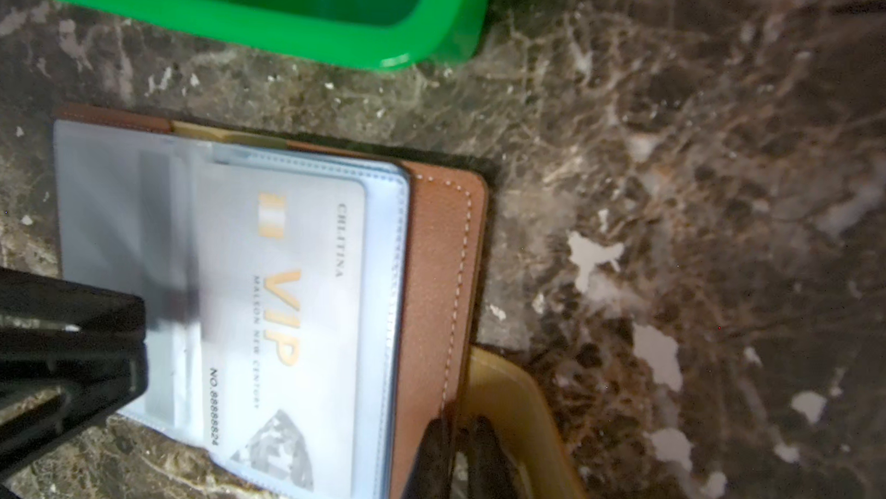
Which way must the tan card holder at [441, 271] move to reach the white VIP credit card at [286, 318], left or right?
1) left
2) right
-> 1
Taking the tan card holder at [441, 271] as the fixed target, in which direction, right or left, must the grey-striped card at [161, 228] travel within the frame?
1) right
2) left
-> 1
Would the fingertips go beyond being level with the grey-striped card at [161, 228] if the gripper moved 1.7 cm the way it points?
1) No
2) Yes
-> 1
